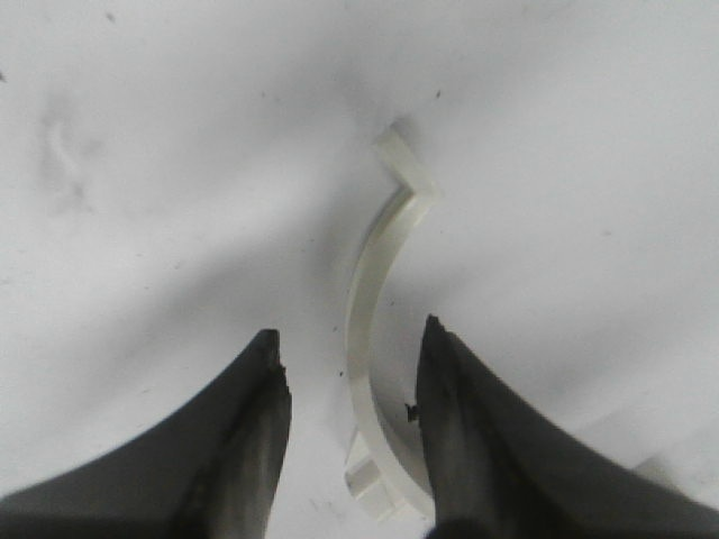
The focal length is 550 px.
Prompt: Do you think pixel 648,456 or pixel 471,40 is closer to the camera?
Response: pixel 471,40

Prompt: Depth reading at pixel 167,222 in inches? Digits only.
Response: 5.9

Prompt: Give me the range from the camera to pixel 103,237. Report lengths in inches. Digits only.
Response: 5.9

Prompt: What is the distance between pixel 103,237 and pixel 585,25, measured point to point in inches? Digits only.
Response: 5.5

